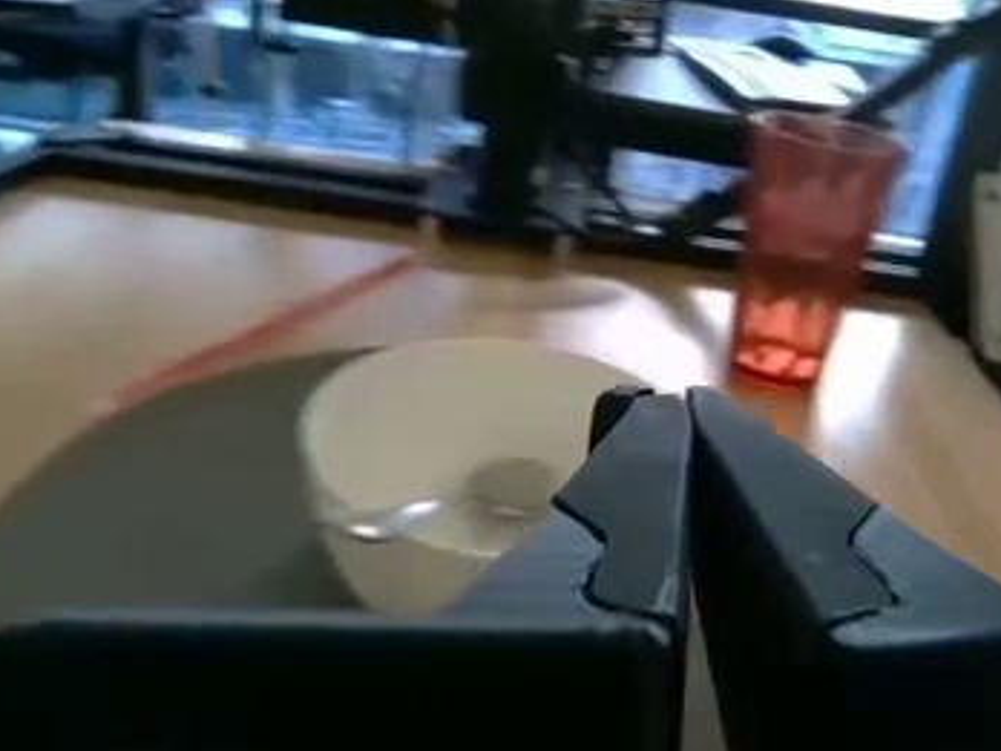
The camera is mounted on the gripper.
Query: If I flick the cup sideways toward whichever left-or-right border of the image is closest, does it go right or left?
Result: Right.
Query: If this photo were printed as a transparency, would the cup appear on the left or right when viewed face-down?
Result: Left.
